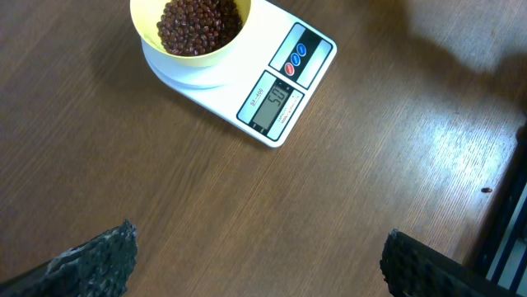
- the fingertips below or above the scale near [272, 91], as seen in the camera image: below
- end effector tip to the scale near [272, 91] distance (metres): 0.241
